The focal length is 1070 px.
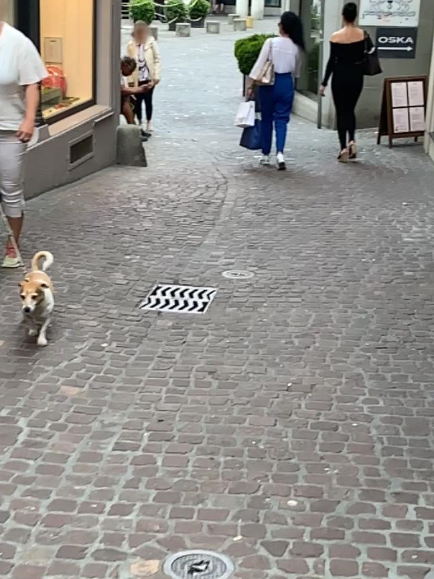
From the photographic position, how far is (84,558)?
3093 millimetres

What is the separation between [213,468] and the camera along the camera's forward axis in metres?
3.76

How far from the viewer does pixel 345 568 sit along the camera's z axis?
3055mm

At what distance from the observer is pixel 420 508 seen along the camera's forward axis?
3.45m

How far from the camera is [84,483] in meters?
3.61
